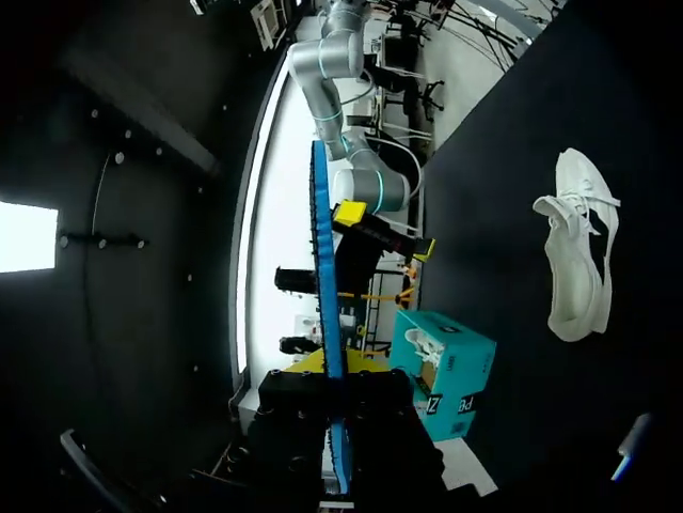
* **point (175, 233) z distance from camera:** 2.4 m.
* **3D dist point (409, 350) to point (175, 233):** 3.0 m.
* **point (283, 313) → point (383, 353) length:** 1.6 m.
* **point (297, 298)/point (419, 368) farther from lens:** Point (297, 298).
